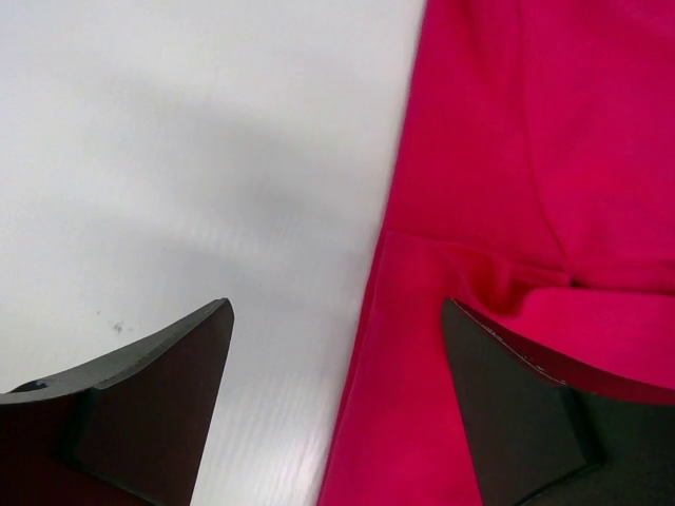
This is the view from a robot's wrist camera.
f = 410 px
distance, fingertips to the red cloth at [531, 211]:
12 cm.
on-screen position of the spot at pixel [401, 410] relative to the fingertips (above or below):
Below.
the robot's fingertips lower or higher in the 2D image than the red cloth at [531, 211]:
Lower.
